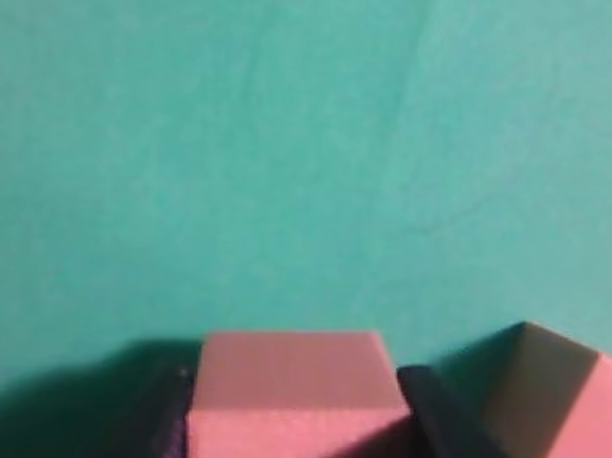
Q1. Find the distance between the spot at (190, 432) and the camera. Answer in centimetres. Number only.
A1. 10.1

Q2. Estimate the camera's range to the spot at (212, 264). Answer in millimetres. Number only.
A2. 147

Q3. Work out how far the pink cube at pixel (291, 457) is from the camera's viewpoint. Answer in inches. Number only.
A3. 4.0

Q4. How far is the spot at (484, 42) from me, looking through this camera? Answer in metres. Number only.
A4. 0.151

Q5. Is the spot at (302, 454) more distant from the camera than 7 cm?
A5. yes

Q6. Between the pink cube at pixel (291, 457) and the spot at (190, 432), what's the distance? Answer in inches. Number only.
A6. 0.5

